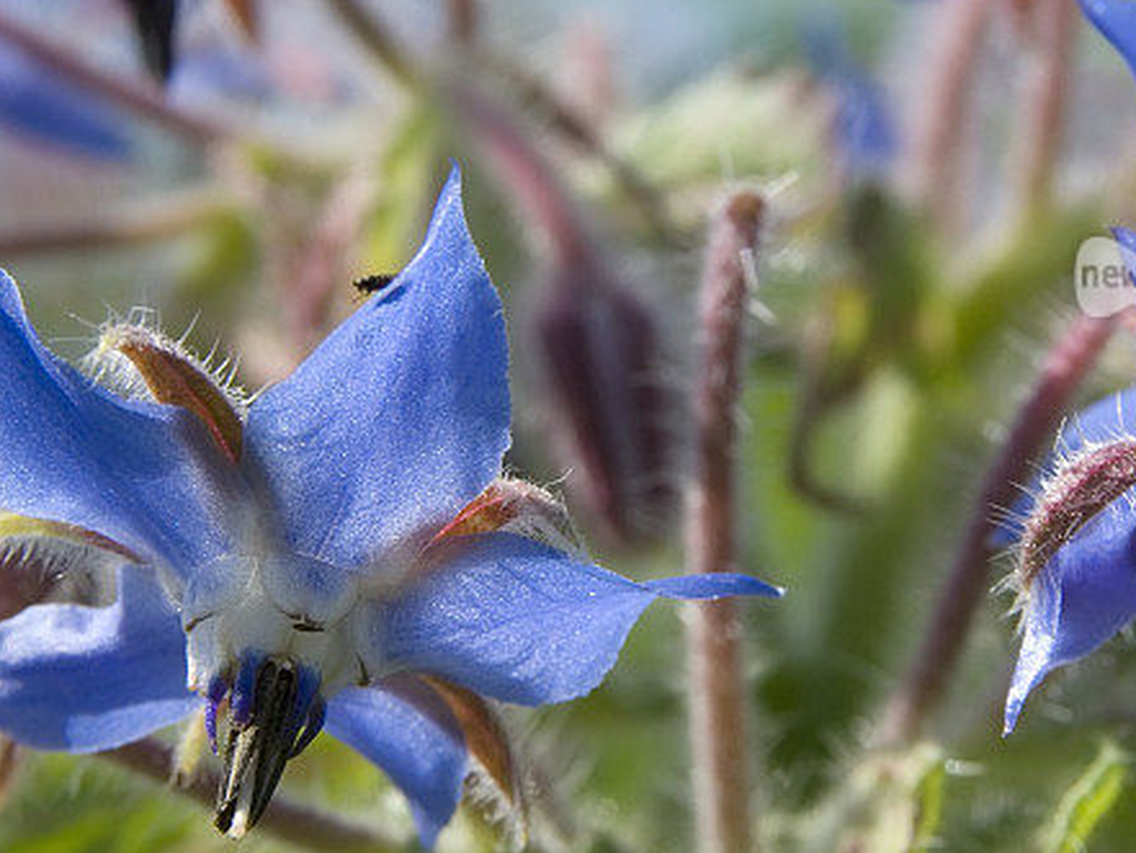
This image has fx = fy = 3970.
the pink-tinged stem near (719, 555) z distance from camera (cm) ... 13.7
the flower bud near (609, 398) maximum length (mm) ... 11
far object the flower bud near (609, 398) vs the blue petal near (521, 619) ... flower bud
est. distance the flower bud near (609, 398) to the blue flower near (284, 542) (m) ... 0.035
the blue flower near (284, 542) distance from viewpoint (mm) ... 122
